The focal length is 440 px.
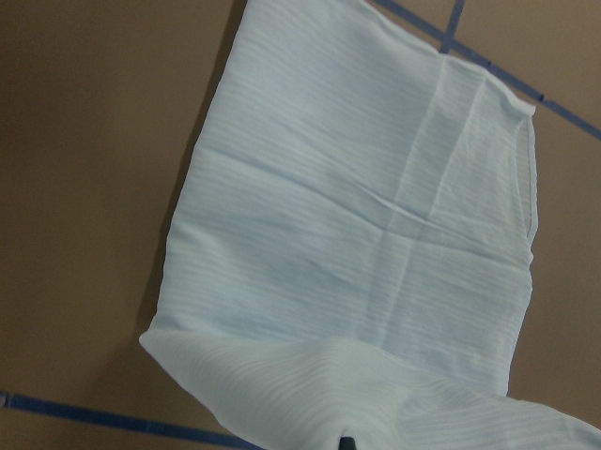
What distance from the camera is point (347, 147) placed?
1.244 feet

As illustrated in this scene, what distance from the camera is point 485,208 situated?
0.429 meters

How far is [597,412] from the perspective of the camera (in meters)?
0.504

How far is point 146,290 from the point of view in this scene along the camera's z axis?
0.332 metres

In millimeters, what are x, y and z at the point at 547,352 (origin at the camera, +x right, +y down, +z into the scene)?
(266, 136, 472)

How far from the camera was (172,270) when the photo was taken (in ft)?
1.085

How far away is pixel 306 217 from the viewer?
14.41 inches

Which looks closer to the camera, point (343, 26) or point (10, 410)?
point (10, 410)

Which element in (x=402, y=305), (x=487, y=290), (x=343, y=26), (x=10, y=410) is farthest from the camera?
(x=487, y=290)

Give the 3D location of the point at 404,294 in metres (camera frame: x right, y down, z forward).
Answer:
(0.096, 0.063, 0.406)

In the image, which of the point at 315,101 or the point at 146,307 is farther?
the point at 315,101

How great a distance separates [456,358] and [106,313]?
32.3 centimetres

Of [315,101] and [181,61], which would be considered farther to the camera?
[315,101]

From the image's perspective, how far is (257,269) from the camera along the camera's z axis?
0.351m

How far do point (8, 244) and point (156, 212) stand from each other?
0.325ft

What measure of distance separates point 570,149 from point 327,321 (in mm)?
324

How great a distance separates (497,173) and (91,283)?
377 mm

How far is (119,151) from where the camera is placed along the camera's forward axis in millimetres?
320

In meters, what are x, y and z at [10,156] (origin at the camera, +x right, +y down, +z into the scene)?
(-0.198, -0.049, 0.298)

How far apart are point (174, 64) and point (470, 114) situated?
272mm

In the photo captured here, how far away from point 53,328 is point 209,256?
0.120m

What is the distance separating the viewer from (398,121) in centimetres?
39.3

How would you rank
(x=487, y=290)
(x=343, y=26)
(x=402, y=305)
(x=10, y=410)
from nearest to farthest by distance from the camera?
(x=10, y=410) → (x=343, y=26) → (x=402, y=305) → (x=487, y=290)
